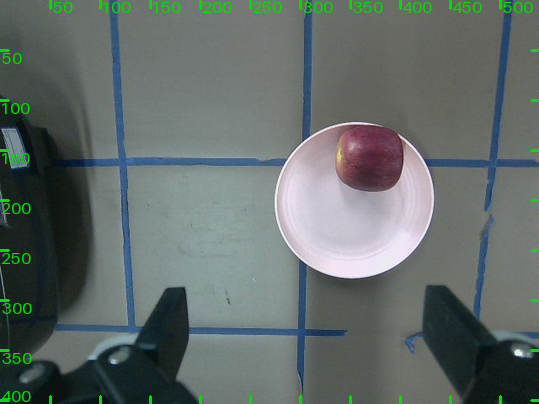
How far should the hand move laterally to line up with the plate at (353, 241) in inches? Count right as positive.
3.3
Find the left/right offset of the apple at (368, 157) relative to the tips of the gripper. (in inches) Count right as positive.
3.2
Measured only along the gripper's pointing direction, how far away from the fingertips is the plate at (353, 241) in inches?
14.0
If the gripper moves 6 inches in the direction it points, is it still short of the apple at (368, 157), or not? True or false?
True
